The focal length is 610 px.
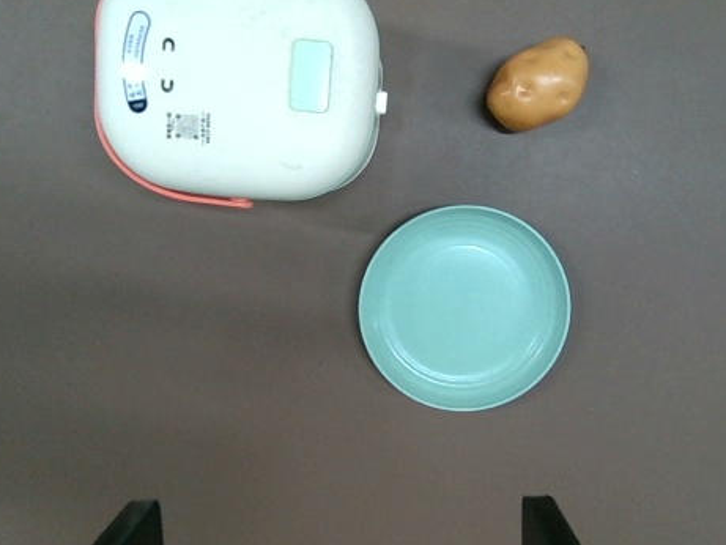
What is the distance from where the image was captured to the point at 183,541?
0.65 m

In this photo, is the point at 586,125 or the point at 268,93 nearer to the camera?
the point at 268,93

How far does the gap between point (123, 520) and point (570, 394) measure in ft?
1.76

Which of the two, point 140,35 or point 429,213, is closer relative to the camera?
point 140,35

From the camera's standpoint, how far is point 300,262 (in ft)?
1.96

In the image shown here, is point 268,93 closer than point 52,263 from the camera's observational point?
Yes

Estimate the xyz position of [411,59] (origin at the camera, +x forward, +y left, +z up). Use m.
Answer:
(0.564, -0.046, 0.198)

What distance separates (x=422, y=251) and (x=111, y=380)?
0.35 metres

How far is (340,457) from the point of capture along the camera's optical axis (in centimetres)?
61.9

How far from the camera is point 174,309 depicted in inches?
24.17

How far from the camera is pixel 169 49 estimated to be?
39.8 cm

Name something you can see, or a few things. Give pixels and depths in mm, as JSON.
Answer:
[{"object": "lid", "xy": [312, 76], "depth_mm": 393}]

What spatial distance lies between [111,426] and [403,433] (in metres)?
0.30

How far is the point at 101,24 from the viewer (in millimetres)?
408

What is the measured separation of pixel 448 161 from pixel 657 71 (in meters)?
0.21

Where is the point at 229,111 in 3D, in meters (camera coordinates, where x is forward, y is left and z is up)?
(0.400, 0.087, 0.105)

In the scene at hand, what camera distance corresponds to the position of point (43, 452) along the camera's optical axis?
2.122ft

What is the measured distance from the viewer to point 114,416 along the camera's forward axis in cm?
63.4
